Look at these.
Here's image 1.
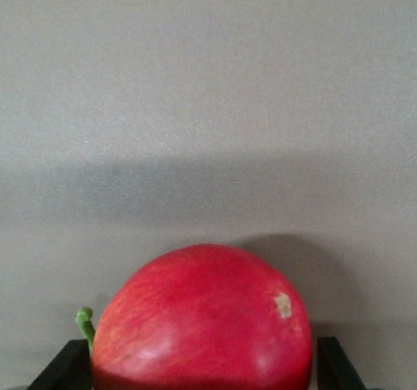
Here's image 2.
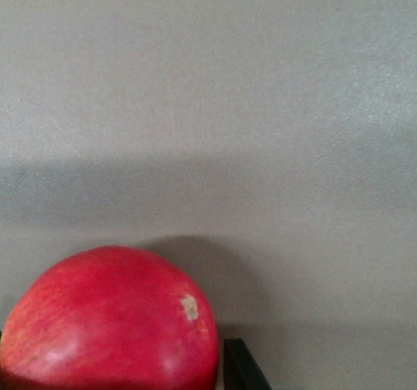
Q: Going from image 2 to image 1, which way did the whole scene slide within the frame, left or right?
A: right
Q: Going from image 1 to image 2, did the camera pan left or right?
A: right
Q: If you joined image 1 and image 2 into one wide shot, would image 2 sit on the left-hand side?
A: no
